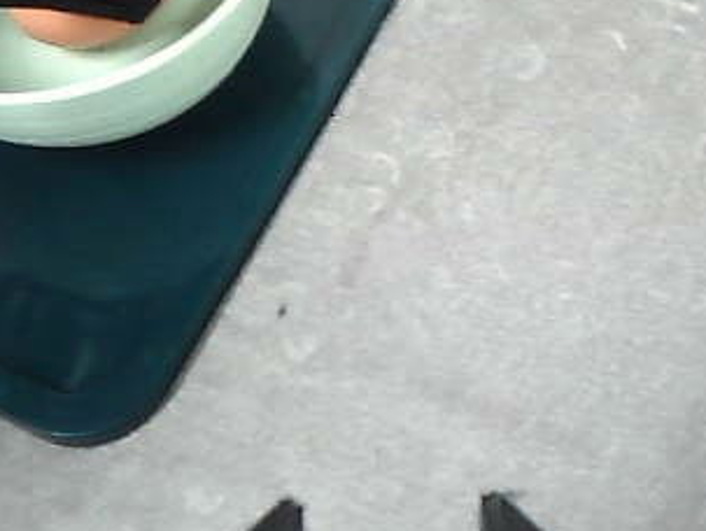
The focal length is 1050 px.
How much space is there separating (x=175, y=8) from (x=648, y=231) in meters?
0.170

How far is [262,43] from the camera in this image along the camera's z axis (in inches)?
13.96

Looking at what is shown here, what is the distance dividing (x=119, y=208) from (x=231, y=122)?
0.148 ft

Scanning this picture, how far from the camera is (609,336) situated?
0.301m

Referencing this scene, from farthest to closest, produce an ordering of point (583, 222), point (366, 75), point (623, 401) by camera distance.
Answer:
point (366, 75)
point (583, 222)
point (623, 401)

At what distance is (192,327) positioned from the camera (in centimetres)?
30.4

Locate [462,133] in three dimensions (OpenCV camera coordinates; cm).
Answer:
(3.5, -4.2, 33.6)

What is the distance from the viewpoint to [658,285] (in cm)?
30.7

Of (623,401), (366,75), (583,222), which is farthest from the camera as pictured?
(366,75)

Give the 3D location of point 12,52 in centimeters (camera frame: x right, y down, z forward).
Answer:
(-11.0, -6.9, 34.7)

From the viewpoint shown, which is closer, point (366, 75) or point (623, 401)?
point (623, 401)

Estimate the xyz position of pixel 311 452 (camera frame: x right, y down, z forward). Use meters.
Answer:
(-0.012, 0.052, 0.291)

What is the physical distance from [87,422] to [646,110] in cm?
19.5

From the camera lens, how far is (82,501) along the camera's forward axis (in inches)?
11.41

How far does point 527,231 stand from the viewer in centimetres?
31.8

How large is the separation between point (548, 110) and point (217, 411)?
5.57 inches

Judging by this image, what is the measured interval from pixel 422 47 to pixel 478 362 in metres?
0.114

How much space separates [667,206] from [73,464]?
19.0cm

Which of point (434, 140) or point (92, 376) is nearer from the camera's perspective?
point (92, 376)

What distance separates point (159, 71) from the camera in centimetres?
28.3

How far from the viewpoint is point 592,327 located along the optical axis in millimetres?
302

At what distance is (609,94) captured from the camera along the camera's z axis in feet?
1.111

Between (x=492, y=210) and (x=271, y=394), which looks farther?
(x=492, y=210)
